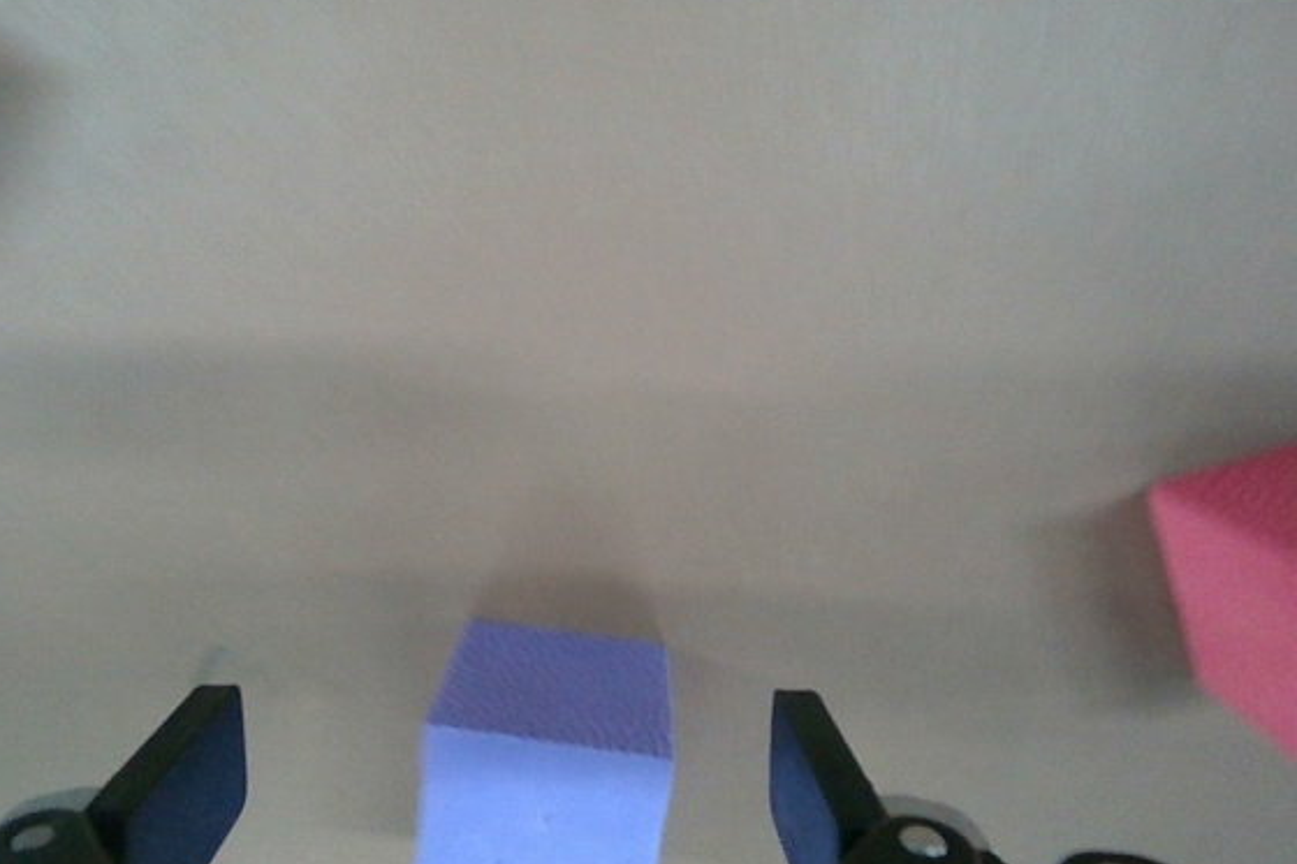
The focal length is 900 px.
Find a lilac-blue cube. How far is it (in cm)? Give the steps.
Position in the image: (545, 777)
Edge pixels: (423, 777), (668, 801)
Size in pixels = sqrt((668 - 423)**2 + (801 - 777)**2) = 246 px
Actual size ~ 5.6 cm
Distance = focal length * actual size / size in pixels = 900 * 5.6 / 246 = 20.5 cm
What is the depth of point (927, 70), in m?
0.22
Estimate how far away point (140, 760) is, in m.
0.12
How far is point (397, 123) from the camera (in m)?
0.24
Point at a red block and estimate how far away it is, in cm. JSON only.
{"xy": [1235, 577], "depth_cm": 21.0}
